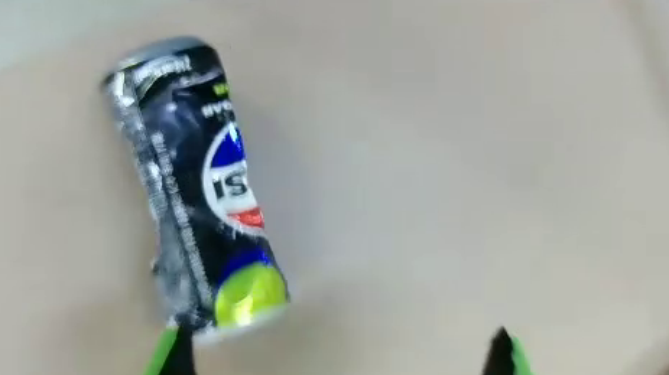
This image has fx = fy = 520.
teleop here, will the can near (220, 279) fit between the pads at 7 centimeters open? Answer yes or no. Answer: Yes
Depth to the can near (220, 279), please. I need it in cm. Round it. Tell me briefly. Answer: 19 centimeters or so.
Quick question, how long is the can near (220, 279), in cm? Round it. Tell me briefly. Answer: Around 11 centimeters, longest side.
